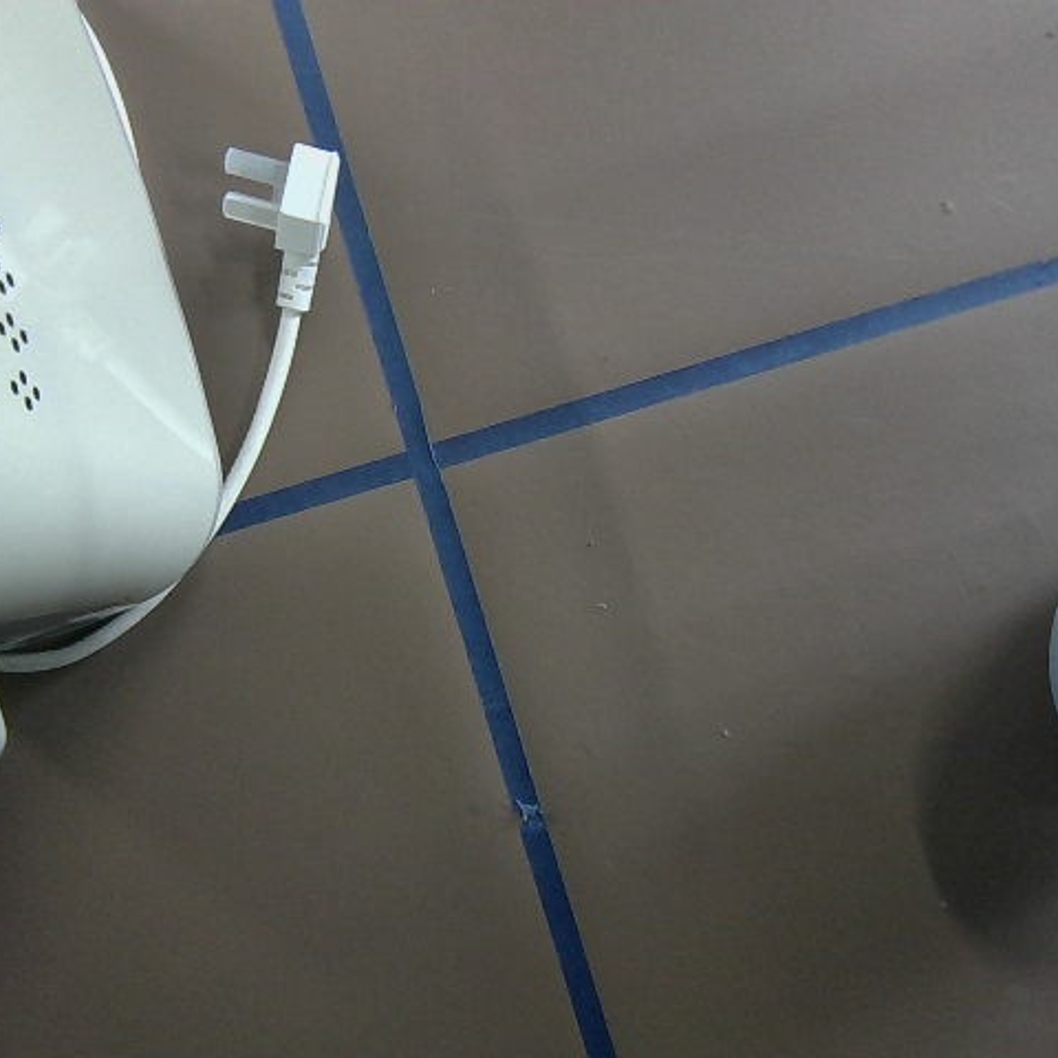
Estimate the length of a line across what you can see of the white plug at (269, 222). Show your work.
True span ≈ 3.5 cm
Opposite edges: (227, 216), (327, 232)
Apparent span = √((327 - 227)² + (232 - 216)²) = 101 px
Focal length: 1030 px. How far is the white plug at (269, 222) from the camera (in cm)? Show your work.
Distance from the camera = focal length · true span / apparent span = 1030 · 3.5 / 101 = 35.7 cm
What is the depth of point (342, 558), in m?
0.373
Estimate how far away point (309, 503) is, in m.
0.374
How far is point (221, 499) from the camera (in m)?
0.364
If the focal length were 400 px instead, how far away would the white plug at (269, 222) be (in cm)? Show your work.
Distance from the camera = focal length · true span / apparent span = 400 · 3.5 / 101 = 13.9 cm
